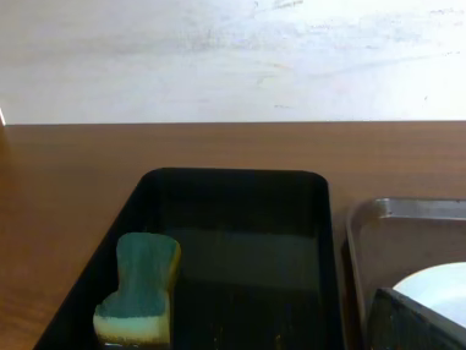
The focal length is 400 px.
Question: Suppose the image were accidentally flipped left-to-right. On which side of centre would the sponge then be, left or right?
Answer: right

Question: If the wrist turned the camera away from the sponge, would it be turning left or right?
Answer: right

